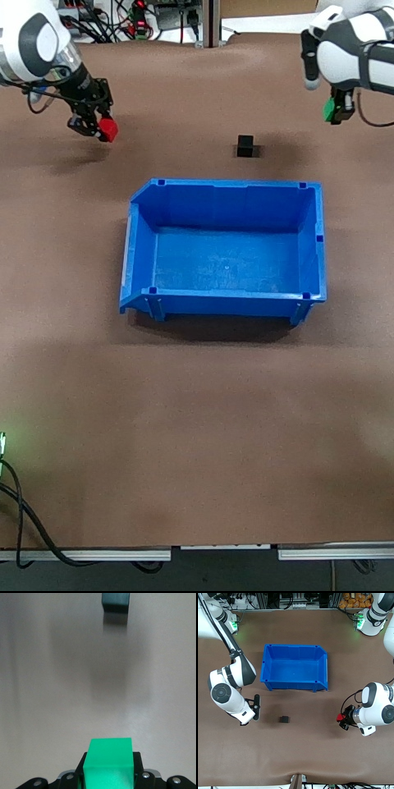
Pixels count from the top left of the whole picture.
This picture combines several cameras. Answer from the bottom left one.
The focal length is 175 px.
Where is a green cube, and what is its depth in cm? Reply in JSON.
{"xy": [108, 771], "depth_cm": 11.9}
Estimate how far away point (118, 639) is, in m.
0.25
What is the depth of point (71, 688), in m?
0.26
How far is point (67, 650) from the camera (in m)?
0.26
